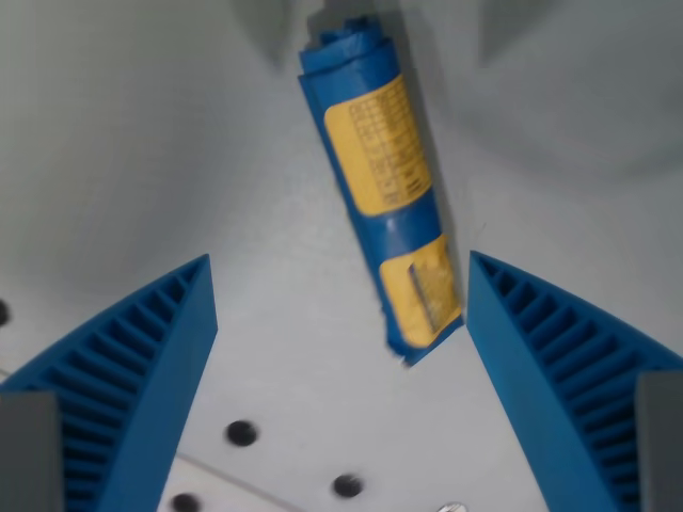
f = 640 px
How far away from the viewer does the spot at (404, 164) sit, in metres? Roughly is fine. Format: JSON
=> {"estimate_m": 0.26}
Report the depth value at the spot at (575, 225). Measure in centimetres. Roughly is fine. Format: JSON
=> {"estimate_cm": 30}
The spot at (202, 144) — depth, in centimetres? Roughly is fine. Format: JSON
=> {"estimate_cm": 28}
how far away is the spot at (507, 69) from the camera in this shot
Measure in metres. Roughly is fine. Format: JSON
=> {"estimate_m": 0.27}
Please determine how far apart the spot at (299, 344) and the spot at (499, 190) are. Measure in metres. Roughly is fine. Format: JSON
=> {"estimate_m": 0.12}
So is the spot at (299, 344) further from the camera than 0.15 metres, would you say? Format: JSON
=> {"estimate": true}
